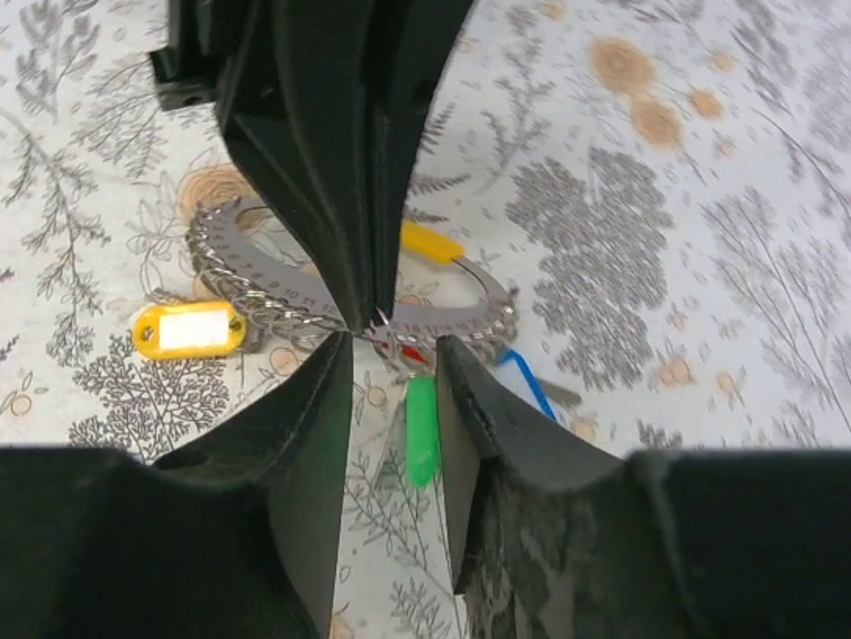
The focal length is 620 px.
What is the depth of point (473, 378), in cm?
11.2
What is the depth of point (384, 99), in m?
0.155
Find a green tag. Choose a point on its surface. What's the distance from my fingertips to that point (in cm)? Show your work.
Where the fingertips would meet: pixel (393, 350), depth ≈ 14.9 cm
Green tag: pixel (420, 392), depth ≈ 24.7 cm
Ahead = object depth - fingertip depth = 24.7 - 14.9 = 9.8 cm
Right of the fingertips ≈ 1.0 cm
Down from the fingertips ≈ 2.9 cm
Total distance = √(ahead² + right² + down²) = √(9.8² + 1.0² + 2.9²) = 10.3 cm
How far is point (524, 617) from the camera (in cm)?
6.1
